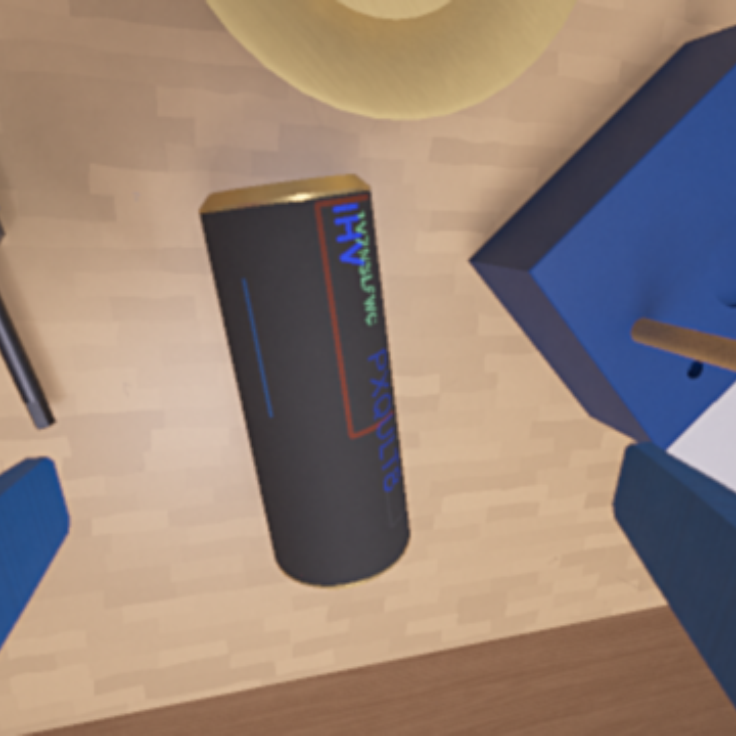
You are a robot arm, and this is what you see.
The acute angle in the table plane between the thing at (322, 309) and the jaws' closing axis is 83°.
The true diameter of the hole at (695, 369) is 8 millimeters.
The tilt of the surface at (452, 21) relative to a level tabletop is 28°.
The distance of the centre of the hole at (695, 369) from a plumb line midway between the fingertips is 157 millimeters.
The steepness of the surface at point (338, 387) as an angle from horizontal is 5°.
